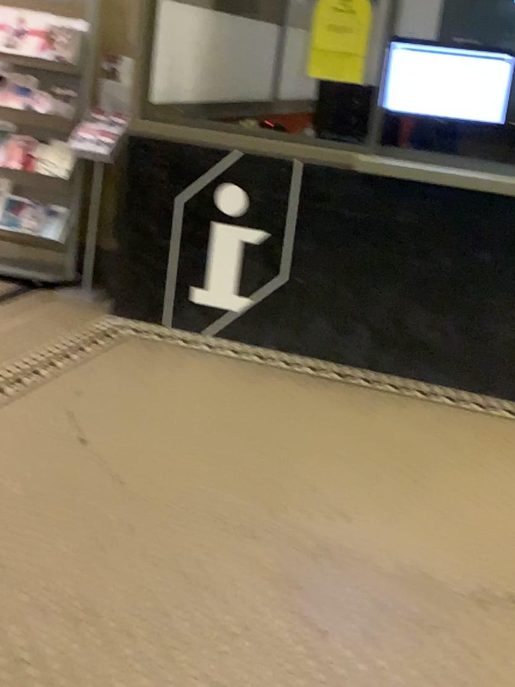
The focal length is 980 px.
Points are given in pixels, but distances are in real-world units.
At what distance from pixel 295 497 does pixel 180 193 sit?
1.96 m

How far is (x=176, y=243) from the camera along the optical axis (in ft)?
15.6

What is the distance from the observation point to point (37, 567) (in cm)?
264

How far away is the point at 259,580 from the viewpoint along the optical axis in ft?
8.84

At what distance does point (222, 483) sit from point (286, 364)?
1366mm

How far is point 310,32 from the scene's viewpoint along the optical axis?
4394 mm

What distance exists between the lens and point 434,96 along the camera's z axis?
437 cm

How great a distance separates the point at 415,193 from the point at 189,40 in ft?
4.87

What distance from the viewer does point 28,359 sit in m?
4.18

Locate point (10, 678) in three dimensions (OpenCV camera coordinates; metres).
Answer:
(-0.53, 0.72, 2.21)

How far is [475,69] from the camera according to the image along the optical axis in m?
4.32

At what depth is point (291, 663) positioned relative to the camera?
2362mm

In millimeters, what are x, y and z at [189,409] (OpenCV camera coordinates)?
(-263, 257, 3863)

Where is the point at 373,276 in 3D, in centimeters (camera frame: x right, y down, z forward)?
(53, -30, 442)

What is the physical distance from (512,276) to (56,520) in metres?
2.30

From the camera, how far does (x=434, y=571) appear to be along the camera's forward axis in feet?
9.35
